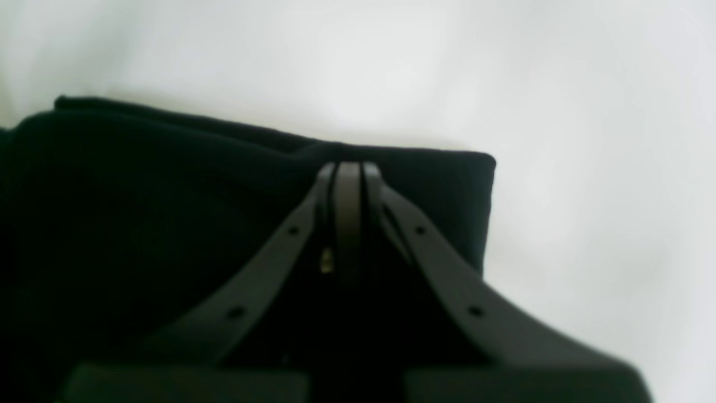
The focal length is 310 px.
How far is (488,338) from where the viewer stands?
2.02 inches

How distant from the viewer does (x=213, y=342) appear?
50 millimetres

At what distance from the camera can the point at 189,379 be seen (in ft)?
0.124

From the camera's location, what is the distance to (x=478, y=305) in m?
0.059

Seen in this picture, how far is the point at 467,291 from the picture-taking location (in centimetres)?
6.3

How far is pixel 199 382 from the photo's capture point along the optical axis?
0.038m

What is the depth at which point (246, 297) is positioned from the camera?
61mm
